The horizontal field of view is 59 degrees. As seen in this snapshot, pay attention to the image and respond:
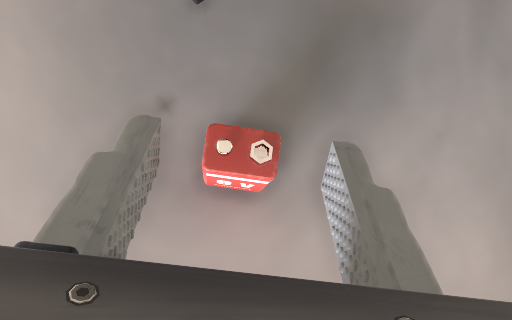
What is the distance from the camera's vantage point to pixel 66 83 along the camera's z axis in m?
0.201

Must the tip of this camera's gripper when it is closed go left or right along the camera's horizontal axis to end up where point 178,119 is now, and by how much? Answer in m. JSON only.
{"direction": "left", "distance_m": 0.030}

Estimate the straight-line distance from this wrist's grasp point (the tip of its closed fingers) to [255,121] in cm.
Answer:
4.6

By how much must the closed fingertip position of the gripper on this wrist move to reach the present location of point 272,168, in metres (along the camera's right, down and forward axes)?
(0.010, 0.005, -0.005)

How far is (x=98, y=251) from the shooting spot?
0.313 feet

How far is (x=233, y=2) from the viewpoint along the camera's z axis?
0.215m

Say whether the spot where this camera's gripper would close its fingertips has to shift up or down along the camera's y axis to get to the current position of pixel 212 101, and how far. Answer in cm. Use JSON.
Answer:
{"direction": "up", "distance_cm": 2.4}

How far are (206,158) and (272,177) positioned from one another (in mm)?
24

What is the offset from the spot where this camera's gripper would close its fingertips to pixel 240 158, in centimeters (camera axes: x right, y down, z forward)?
(-0.1, 0.2, -0.6)

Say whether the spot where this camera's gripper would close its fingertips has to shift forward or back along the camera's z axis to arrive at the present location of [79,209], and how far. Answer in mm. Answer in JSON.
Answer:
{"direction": "back", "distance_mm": 59}

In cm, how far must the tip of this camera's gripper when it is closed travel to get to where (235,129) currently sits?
1.0

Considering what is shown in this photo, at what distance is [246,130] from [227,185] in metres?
0.037

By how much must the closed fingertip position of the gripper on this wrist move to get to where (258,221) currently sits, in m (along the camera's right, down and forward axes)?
(0.005, 0.029, 0.036)

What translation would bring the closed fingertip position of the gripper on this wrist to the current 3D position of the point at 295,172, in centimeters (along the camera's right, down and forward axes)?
(2.2, 0.8, 4.1)

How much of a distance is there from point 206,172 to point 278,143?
2.7 cm

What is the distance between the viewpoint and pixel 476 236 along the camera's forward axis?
208 millimetres

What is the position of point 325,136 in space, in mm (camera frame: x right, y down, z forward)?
(32, -11, 209)

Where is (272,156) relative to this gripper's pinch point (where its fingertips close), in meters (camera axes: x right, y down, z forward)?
(0.010, 0.001, -0.004)

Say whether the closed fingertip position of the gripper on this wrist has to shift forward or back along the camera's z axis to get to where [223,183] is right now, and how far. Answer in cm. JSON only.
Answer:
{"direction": "forward", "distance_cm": 2.0}

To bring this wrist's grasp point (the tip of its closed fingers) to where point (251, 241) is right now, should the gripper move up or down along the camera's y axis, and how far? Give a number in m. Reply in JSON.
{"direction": "down", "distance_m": 0.038}
